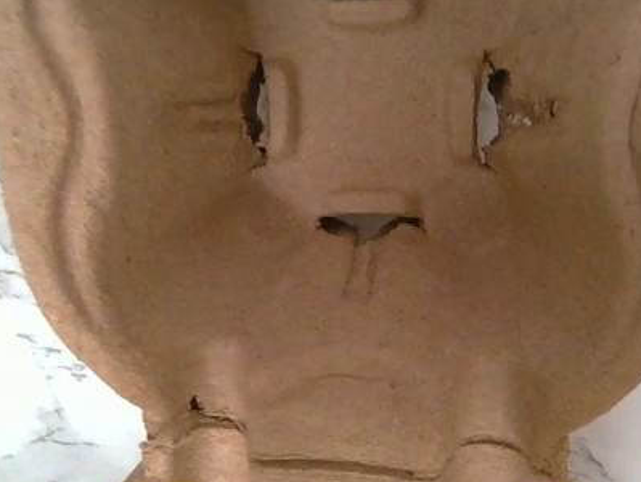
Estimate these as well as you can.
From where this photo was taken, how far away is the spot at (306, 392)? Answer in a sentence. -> That's 99 millimeters.
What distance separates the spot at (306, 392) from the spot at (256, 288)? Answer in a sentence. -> It's about 28 millimeters.
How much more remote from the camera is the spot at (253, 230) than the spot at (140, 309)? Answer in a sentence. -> The spot at (253, 230) is farther by 23 millimeters.
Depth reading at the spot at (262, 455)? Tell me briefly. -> 102 millimeters from the camera.
